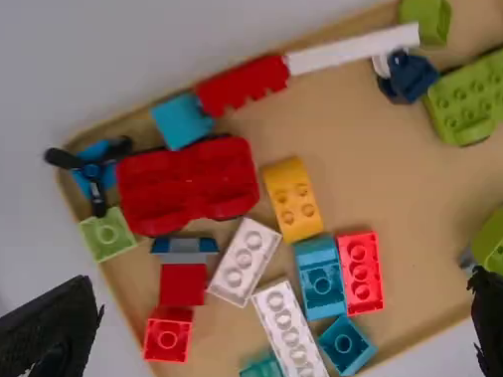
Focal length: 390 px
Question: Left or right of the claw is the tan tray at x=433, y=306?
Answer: Right.

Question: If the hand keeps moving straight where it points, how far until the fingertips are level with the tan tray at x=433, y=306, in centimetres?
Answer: Around 16.9 centimetres.

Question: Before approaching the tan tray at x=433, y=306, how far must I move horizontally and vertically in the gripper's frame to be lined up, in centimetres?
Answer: 12.8 centimetres right, 18.9 centimetres down.

